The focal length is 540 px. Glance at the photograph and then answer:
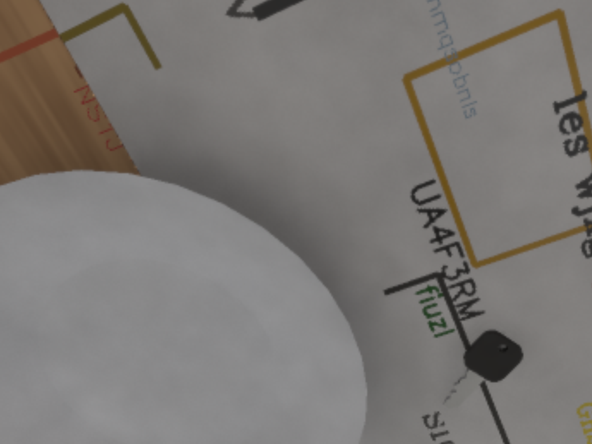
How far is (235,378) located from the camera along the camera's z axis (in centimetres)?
24.9

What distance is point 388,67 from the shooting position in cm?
19.4

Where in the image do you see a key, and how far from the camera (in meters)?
(484, 364), 0.224 meters

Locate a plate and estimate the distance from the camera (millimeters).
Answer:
(138, 350), 252 millimeters

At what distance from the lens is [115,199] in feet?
0.699

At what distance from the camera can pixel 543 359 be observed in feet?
0.724

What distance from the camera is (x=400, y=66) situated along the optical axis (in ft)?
0.633

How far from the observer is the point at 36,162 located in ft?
0.764
